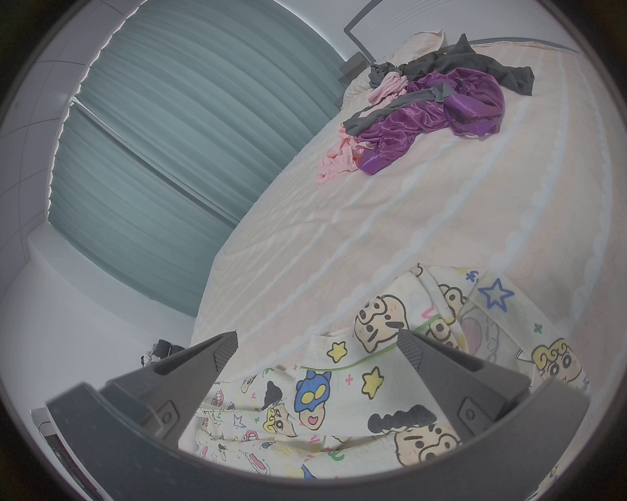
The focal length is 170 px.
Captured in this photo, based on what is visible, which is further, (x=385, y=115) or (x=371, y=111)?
(x=371, y=111)

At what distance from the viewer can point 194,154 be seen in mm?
1094

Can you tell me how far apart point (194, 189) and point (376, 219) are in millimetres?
1579

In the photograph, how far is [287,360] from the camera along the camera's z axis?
0.679 feet

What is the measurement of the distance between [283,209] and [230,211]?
1128 mm

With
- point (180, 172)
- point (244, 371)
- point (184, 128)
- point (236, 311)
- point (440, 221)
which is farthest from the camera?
point (180, 172)

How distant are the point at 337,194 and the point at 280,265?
193mm

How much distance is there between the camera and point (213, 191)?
1303 mm

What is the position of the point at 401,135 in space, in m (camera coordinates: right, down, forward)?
(0.159, -0.208, 0.246)

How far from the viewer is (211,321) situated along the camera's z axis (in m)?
0.543

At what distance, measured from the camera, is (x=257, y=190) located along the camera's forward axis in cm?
142.0

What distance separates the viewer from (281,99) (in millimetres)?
1066

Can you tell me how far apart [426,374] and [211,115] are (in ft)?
5.533

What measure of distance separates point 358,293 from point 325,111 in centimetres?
164.9

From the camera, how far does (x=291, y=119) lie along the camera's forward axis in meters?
1.179

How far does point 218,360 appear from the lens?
6.9 centimetres

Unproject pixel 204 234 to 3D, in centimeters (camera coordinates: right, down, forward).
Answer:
(-108.4, -16.8, 150.5)

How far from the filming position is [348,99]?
889 mm

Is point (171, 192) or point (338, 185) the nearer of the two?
point (338, 185)

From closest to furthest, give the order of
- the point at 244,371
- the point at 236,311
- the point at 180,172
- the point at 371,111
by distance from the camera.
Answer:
the point at 244,371, the point at 371,111, the point at 236,311, the point at 180,172

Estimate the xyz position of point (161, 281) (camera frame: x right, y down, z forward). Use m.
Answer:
(-1.833, 0.374, 1.595)

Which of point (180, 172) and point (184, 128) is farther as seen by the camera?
point (180, 172)

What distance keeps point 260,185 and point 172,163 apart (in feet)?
2.635
